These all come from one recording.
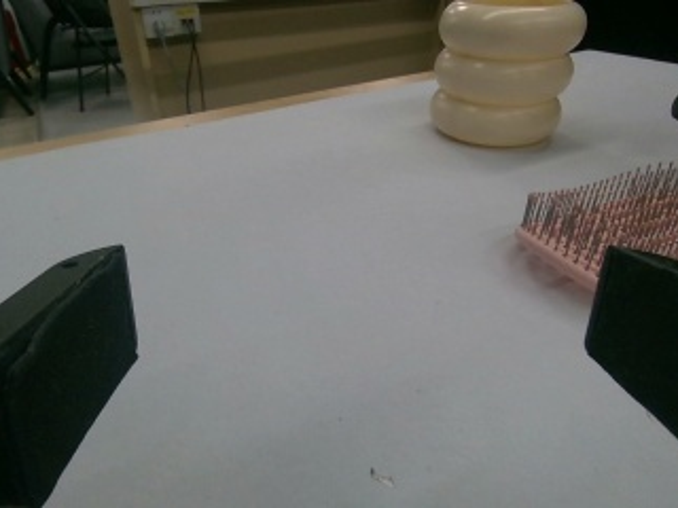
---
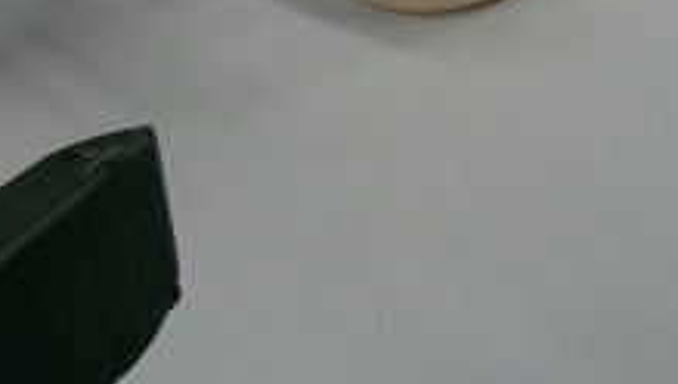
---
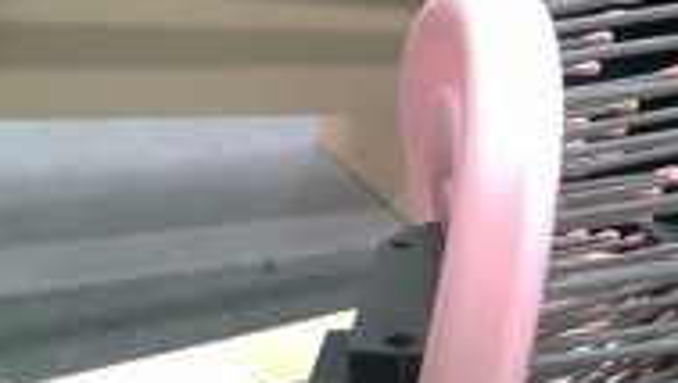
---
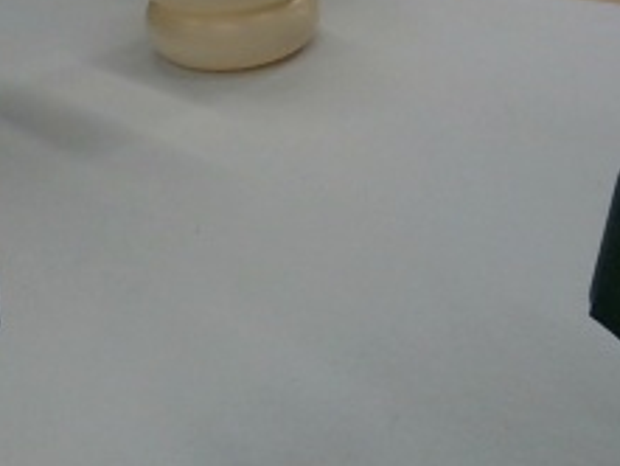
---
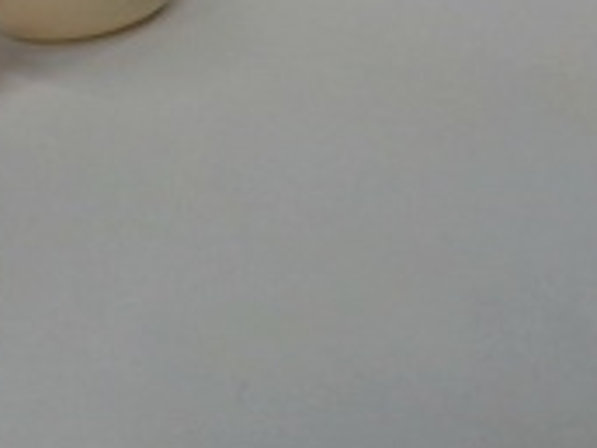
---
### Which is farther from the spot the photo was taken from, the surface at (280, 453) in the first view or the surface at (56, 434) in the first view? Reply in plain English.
The farther one is the surface at (280, 453) in the first view.

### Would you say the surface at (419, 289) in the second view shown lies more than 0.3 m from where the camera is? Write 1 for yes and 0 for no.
0

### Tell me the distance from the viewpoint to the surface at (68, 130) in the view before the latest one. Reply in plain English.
Roughly 0.289 m from the viewpoint.

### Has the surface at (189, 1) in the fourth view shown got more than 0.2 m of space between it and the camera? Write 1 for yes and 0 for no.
1

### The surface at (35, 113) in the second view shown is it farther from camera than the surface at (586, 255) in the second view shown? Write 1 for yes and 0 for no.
1

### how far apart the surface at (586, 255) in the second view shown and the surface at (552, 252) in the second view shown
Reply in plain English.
I'd say 0.010 m.

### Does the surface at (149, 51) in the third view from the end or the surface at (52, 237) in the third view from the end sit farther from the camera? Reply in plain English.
It would be the surface at (52, 237) in the third view from the end.

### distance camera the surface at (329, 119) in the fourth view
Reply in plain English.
About 0.287 m from the camera.

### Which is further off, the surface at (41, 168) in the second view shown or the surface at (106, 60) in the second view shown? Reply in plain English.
The surface at (106, 60) in the second view shown is farther.

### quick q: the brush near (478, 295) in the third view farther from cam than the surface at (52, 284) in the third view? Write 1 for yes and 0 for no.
0

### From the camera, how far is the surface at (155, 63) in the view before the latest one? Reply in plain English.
The camera is 0.347 m from the surface at (155, 63) in the view before the latest one.

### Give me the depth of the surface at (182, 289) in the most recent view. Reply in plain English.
0.210 m from the camera.

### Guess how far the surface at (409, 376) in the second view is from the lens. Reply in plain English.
Estimated at 0.166 m.

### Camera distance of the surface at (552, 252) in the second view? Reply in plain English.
Roughly 0.188 m from the viewpoint.

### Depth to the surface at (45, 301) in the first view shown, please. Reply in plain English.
It's about 0.067 m away.

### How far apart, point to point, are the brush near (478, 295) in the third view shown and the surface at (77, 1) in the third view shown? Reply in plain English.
It's about 1.433 m.

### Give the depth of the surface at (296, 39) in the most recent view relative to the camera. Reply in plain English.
Approximately 0.334 m.

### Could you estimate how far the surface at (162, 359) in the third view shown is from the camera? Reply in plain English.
Maybe 0.417 m.

